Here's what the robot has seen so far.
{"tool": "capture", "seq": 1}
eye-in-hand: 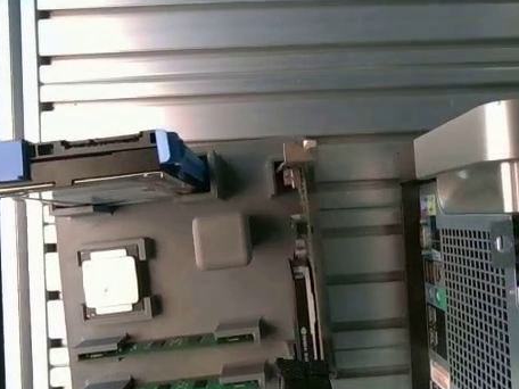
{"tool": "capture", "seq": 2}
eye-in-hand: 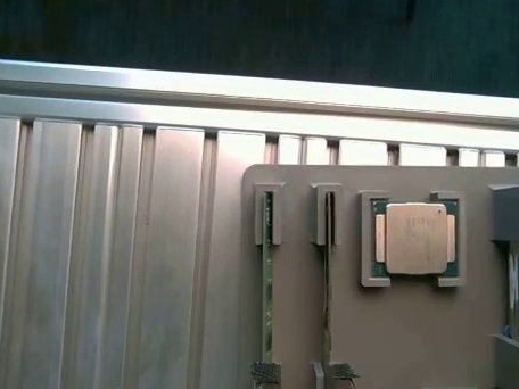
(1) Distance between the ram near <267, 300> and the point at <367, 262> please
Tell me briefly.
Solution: Somewhere around 66 mm.
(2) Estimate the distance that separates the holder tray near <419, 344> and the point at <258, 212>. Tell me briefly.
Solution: Straight line: 133 mm.
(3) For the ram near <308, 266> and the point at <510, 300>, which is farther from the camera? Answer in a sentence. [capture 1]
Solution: It would be the ram near <308, 266>.
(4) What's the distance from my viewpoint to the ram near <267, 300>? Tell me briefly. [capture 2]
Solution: 263 mm, roughly.
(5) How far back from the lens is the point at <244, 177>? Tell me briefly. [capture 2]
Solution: Close to 287 mm.
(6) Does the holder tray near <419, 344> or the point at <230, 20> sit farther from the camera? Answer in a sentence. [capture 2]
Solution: The point at <230, 20> is farther.
